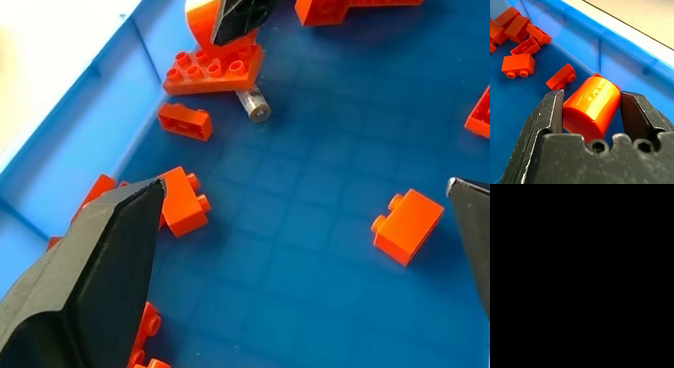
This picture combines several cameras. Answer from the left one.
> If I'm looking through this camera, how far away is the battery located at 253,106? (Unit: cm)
~24.3 cm.
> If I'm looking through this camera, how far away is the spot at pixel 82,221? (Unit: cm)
~7.7 cm.
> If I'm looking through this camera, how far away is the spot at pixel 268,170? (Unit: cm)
~24.0 cm.
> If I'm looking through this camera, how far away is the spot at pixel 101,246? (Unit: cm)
~7.1 cm.
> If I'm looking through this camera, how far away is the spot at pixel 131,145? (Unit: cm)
~25.8 cm.
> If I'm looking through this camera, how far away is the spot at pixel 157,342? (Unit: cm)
~19.8 cm.
